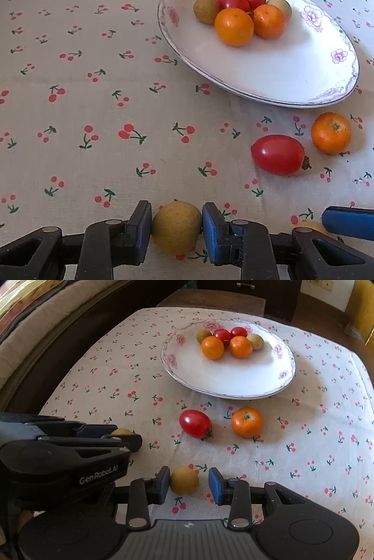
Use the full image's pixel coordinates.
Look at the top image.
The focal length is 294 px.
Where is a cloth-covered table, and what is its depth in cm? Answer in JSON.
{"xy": [63, 112], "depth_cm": 20.3}
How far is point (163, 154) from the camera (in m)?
0.198
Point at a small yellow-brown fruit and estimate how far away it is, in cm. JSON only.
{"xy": [176, 232], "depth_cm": 14.3}
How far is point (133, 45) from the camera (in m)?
0.247
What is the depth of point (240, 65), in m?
0.240
